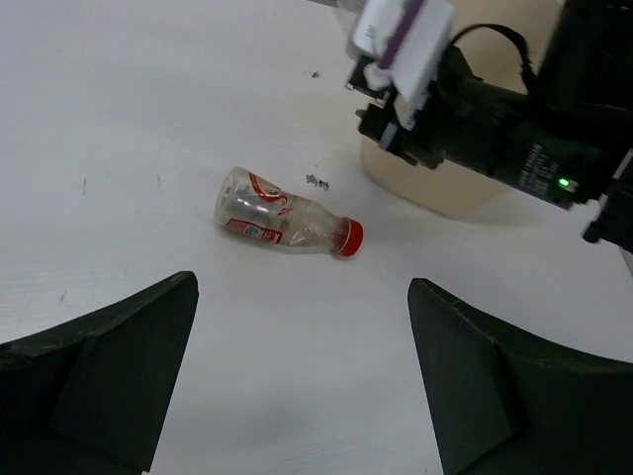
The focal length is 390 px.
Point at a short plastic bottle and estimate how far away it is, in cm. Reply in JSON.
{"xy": [282, 212], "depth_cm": 36.1}
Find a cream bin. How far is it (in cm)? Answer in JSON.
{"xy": [445, 189], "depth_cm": 46.3}
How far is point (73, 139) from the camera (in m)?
0.359
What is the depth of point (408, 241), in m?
0.475
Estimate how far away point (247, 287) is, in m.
0.373
